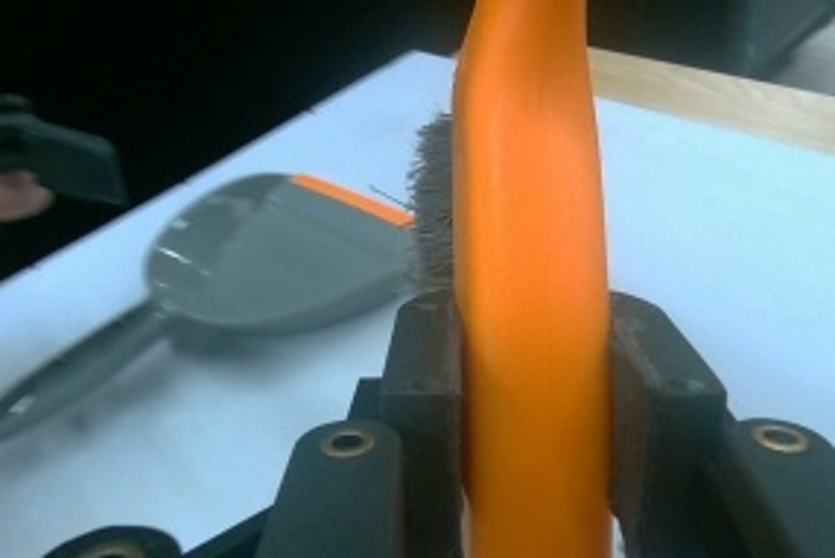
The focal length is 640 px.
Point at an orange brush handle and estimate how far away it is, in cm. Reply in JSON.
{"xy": [526, 194], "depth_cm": 8.0}
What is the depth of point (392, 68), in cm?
57.9
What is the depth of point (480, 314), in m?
0.083
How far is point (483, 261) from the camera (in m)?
0.081
